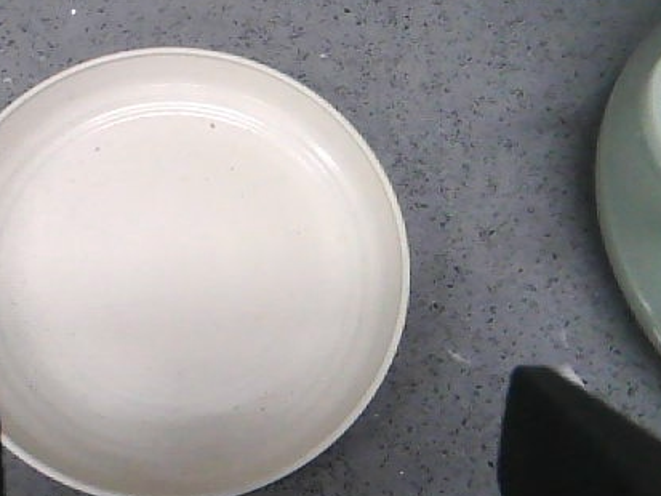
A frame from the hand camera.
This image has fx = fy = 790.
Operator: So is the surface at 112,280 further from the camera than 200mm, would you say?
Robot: Yes
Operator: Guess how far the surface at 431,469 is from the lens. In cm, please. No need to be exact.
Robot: About 34cm
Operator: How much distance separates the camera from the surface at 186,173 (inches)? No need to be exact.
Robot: About 14in
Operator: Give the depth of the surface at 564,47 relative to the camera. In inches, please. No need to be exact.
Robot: About 17in
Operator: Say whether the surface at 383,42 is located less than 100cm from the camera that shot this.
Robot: Yes
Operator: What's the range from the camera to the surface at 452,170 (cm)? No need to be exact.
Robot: About 40cm
